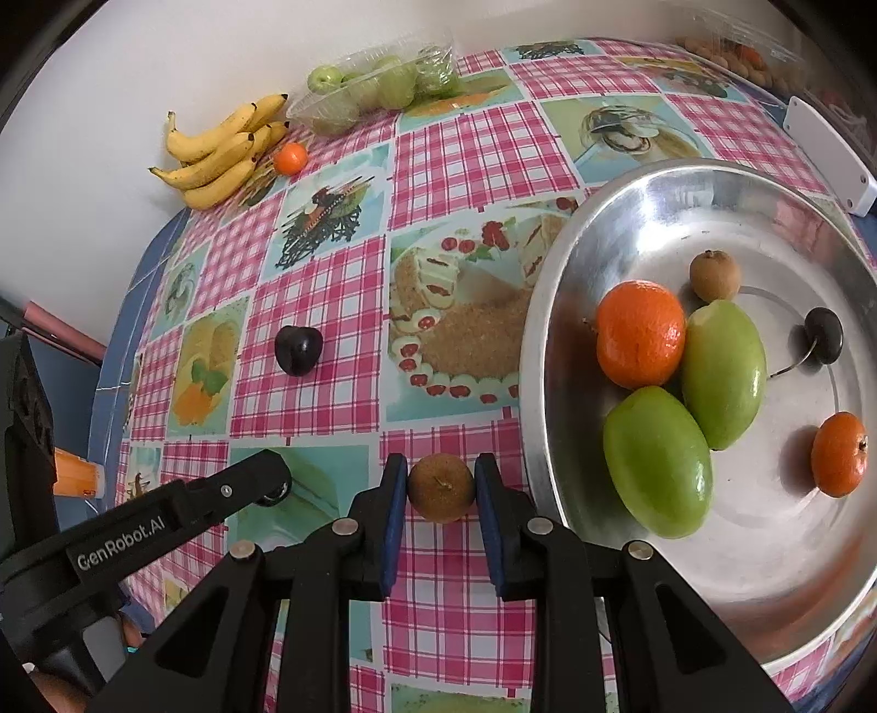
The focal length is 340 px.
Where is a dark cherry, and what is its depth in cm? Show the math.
Position in the image: (296, 347)
Edge pixels: (295, 376), (300, 326)
Size in pixels = sqrt((300 - 295)^2 + (376 - 326)^2) = 50 px
True size ≈ 2.7 cm
Distance from the camera = focal length * true size / size in pixels = 340 * 2.7 / 50 = 18.4 cm
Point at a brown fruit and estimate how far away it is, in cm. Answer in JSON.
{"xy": [439, 481], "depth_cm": 11.0}
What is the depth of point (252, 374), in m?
0.21
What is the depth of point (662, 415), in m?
0.09
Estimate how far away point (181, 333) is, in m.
0.28
